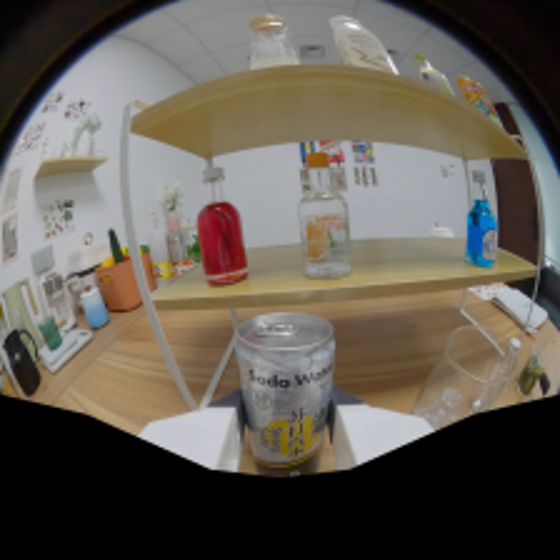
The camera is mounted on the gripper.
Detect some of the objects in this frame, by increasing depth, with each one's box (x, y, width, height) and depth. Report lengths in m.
- glass jar: [300, 152, 50, 128], 0.147 m
- red glass bottle: [198, 168, 50, 117], 0.161 m
- orange storage box: [95, 255, 60, 55], 0.511 m
- glass jar: [168, 232, 17, 33], 0.589 m

